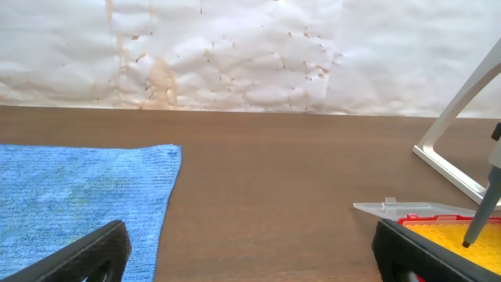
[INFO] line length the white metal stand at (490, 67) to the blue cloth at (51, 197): 0.63 m
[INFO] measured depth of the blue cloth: 0.33 m
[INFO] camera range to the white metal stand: 0.36 m
